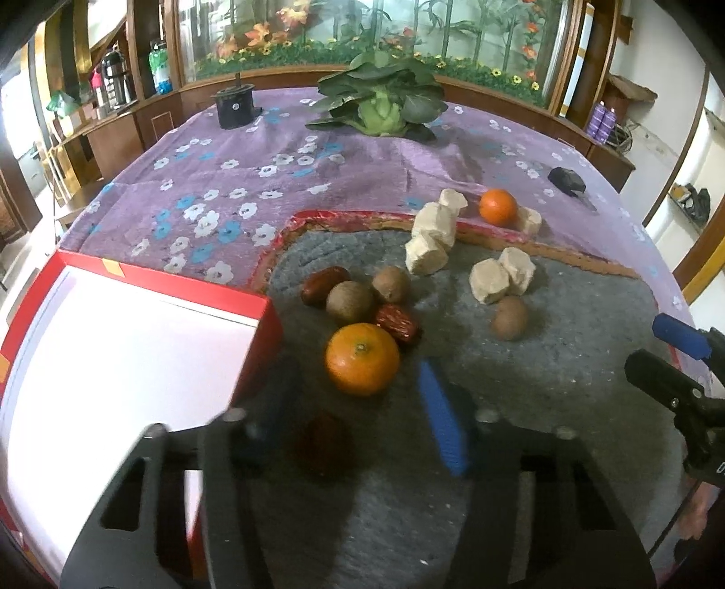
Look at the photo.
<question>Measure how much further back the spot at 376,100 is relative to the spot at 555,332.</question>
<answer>by 11.7 cm</answer>
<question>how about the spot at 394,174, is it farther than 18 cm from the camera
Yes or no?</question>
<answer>yes</answer>
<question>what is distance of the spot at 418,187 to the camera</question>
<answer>I'd estimate 23.6 cm.</answer>
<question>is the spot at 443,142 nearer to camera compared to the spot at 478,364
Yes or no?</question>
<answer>no</answer>
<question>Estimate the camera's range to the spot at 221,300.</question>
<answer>Estimated at 13.2 cm.</answer>
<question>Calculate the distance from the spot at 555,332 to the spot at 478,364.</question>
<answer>About 7.1 cm.</answer>
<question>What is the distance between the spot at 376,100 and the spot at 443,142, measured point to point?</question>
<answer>That's roughly 11.2 cm.</answer>
